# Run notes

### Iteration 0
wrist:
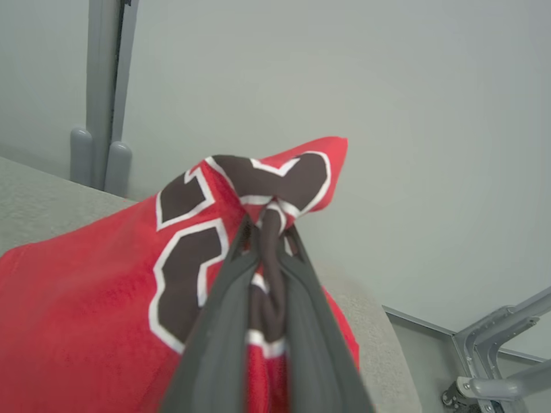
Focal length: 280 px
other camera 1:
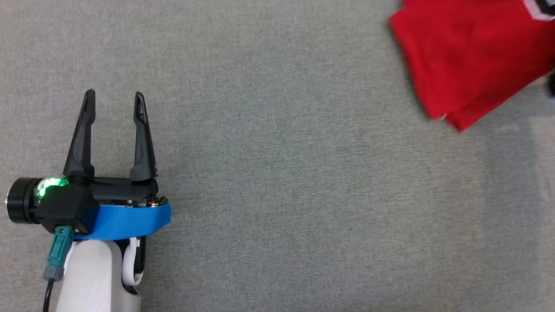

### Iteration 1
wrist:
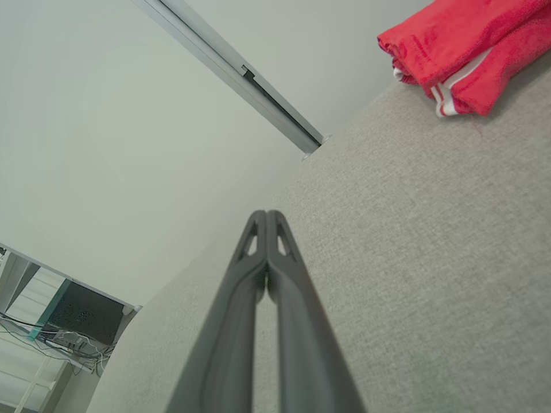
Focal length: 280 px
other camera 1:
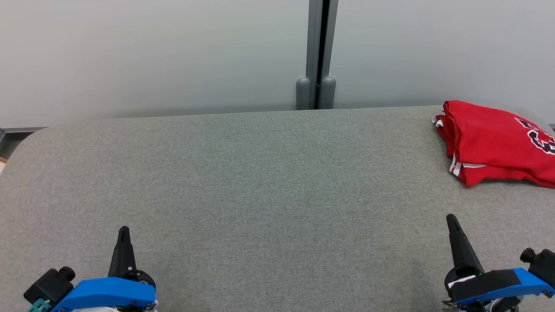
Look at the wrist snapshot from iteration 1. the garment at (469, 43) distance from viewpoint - 20 cm
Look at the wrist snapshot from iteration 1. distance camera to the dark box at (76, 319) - 167 cm
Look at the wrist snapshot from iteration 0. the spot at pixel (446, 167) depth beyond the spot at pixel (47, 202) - 28 cm
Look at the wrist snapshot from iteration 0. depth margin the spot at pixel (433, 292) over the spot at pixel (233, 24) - 36 cm
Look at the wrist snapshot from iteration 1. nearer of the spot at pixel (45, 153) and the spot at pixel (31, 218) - The spot at pixel (45, 153)
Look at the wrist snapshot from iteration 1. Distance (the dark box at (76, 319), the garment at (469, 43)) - 216 cm
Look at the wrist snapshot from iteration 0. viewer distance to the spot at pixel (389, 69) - 42 cm
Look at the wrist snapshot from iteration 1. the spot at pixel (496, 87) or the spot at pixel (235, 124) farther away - The spot at pixel (235, 124)
